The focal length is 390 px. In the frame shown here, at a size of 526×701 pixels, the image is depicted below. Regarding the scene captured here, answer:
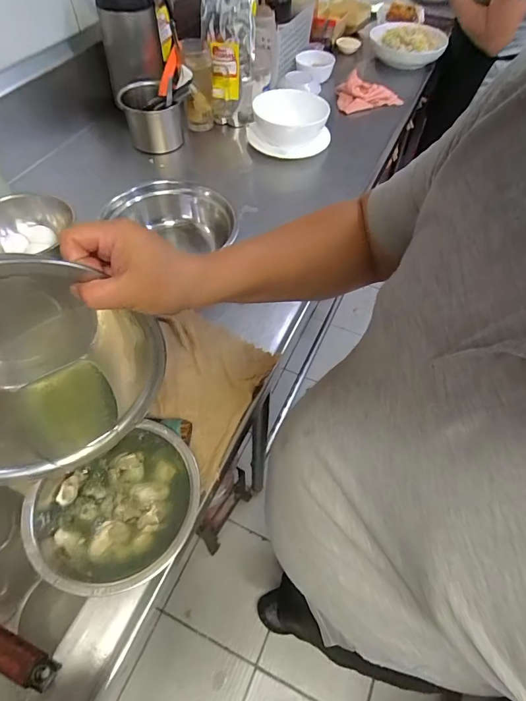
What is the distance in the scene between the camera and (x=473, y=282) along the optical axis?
0.236m

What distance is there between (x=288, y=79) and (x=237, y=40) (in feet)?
0.644

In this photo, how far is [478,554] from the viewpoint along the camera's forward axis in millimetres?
206

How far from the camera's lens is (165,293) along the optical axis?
339 millimetres

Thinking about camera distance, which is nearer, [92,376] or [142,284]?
[142,284]

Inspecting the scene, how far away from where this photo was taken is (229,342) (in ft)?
1.959

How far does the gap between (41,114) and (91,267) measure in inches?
30.23

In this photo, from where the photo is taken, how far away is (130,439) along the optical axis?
1.555ft

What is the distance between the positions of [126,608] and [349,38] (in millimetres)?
1583

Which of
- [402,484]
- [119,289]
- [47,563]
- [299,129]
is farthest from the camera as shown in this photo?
[299,129]

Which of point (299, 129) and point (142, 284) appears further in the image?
point (299, 129)

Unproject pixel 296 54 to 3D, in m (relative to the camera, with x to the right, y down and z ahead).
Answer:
(0.094, -0.833, 1.110)

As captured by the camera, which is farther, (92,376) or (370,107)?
(370,107)

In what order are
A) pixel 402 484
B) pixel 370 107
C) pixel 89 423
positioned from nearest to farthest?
1. pixel 402 484
2. pixel 89 423
3. pixel 370 107

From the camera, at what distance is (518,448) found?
194 mm

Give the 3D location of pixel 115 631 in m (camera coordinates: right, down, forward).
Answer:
(-0.154, 0.293, 0.411)

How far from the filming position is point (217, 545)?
4.134 feet

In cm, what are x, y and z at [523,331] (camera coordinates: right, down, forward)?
(12.9, -0.9, 19.5)

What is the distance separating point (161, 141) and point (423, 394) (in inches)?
34.75

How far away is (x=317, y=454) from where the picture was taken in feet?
1.165

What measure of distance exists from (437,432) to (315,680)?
3.977 ft

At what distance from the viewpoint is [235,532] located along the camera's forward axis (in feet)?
4.204

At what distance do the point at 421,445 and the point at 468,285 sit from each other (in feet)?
0.338
